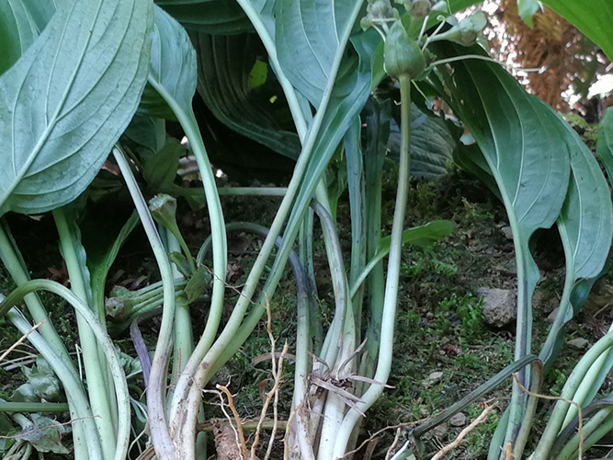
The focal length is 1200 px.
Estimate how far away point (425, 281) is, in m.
0.544
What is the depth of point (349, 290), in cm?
49.2
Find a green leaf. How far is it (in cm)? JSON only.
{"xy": [79, 68], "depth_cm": 47.9}
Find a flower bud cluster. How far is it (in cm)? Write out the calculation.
Pixel: (414, 27)
Endpoints: (362, 28), (485, 24)
Apparent size = sqrt((485 - 362)**2 + (28 - 24)**2) = 123 px
True size ~ 4.7 cm
Distance from the camera = focal length * true size / apparent size = 1200 * 4.7 / 123 = 45.9 cm
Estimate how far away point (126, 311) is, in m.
0.515
